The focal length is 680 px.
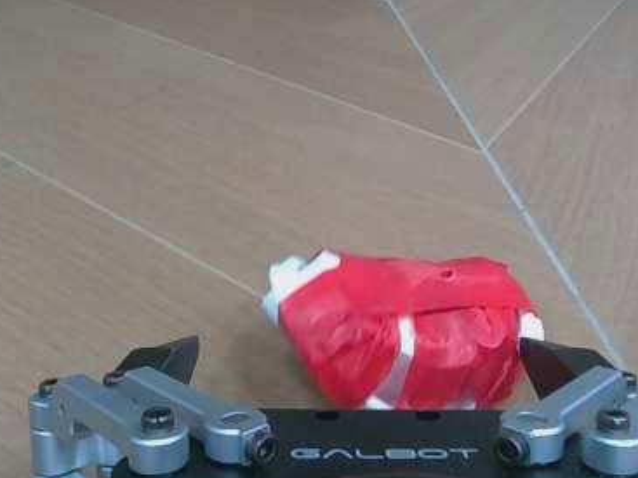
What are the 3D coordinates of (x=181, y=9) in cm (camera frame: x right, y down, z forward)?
(-9.6, -16.0, 46.5)

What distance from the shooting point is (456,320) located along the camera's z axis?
203 millimetres

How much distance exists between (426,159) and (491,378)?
153 millimetres

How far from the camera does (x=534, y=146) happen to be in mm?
341

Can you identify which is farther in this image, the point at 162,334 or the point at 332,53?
the point at 332,53

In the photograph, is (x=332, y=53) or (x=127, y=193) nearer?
(x=127, y=193)

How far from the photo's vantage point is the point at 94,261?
0.28m

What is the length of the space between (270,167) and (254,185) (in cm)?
1.6

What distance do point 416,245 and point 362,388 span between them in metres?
0.10

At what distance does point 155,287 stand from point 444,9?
309 millimetres

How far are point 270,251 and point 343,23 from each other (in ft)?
0.74

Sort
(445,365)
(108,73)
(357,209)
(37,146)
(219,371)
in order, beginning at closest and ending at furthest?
(445,365) → (219,371) → (357,209) → (37,146) → (108,73)

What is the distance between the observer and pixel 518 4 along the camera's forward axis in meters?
0.48

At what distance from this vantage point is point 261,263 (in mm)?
278

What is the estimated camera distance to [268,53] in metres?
0.41

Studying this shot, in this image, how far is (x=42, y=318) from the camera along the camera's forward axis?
25.5 cm

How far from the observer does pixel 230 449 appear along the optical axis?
125 mm

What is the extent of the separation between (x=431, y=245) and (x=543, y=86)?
6.29 inches

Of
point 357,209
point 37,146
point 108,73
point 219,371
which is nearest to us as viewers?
point 219,371

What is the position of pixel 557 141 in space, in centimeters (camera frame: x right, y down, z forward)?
(12.2, -5.0, 34.5)

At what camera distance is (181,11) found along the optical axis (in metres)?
0.46

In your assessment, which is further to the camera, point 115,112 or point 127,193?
point 115,112

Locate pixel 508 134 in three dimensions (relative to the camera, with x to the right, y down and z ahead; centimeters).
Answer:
(9.8, -5.4, 34.9)
